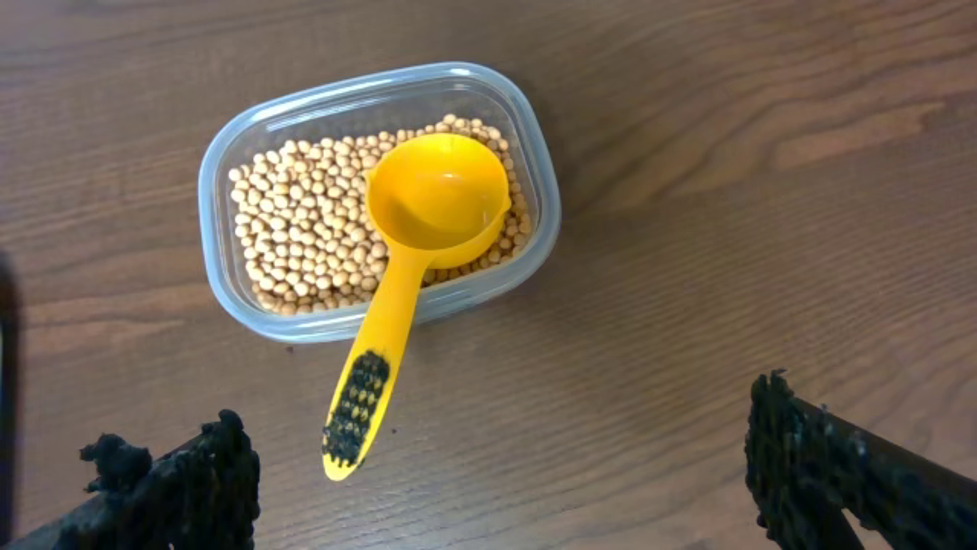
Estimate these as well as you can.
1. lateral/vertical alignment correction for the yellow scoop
1 inch left, 0 inches up
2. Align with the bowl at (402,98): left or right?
left
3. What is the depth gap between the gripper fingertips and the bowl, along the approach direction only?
7 inches
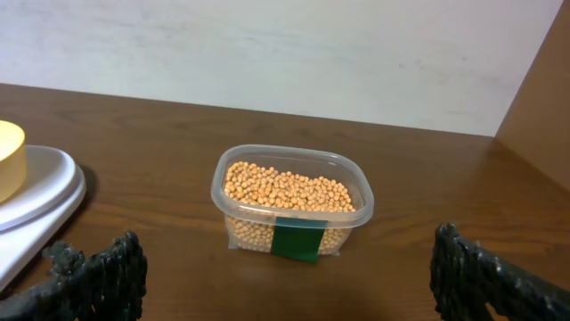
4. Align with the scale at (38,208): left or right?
left
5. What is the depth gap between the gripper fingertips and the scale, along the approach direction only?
6 inches
